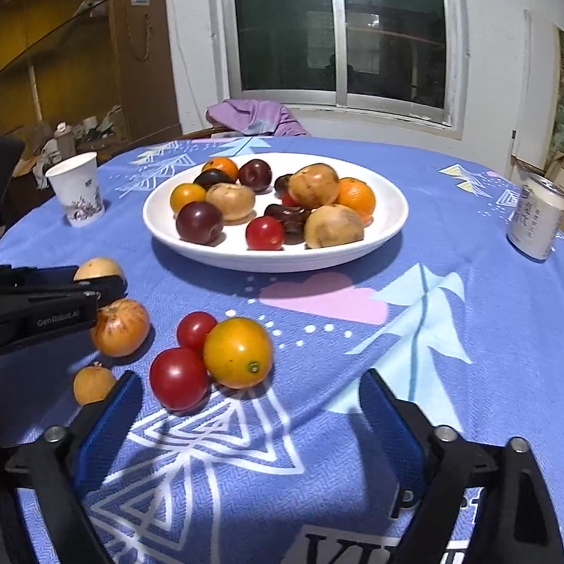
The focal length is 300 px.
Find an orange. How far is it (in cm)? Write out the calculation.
Position in the image: (238, 354)
Edges: (222, 321), (254, 385)
Apparent size = √((254 - 222)² + (385 - 321)²) = 72 px
Actual size ≈ 3.5 cm
Distance = focal length · actual size / apparent size = 300 · 3.5 / 72 = 14.6 cm
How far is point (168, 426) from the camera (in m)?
0.142
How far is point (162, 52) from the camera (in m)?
1.005
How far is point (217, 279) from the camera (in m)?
0.231
